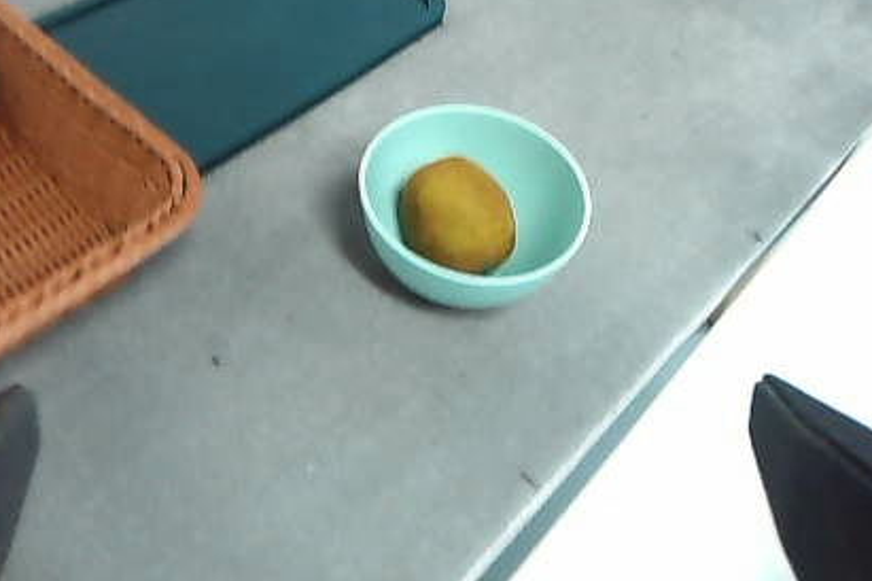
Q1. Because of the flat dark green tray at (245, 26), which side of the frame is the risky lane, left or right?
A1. left

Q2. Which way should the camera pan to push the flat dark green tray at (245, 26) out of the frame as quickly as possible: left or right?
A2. right

